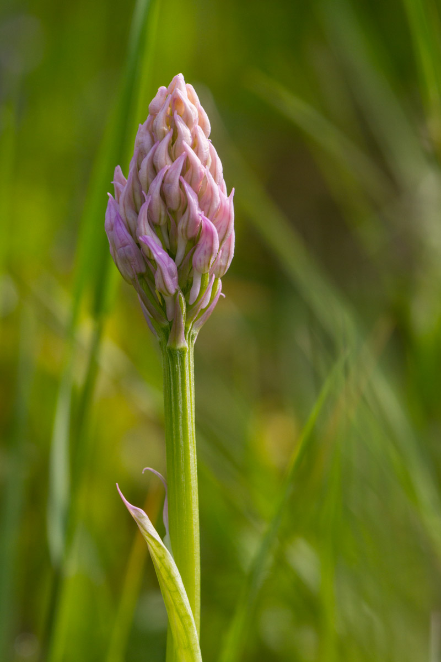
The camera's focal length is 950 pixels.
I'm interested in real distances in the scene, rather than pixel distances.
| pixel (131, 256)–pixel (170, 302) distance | 1 centimeter |
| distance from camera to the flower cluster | 14 centimeters |
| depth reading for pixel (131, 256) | 14 centimeters |
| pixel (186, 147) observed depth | 14 centimeters |
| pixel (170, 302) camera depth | 14 centimeters |
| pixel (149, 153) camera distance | 14 centimeters |
